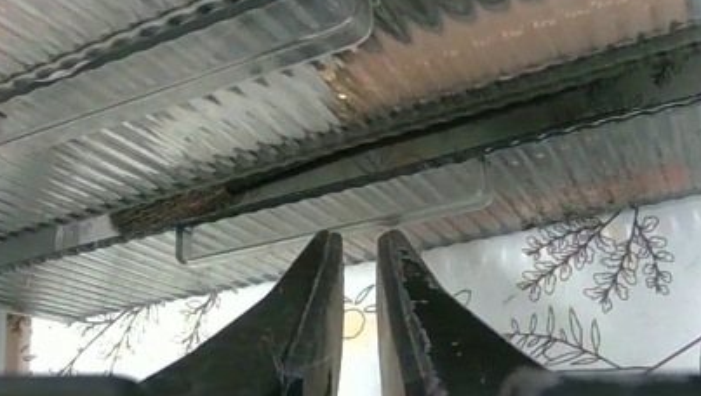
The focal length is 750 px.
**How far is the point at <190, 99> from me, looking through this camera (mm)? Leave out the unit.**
128

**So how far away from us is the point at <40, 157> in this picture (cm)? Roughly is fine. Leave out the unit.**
14

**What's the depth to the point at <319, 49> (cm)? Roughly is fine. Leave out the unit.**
10

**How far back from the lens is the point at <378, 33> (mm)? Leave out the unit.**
112

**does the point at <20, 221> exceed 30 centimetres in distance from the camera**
No.

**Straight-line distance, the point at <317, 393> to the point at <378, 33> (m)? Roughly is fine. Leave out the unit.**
0.05

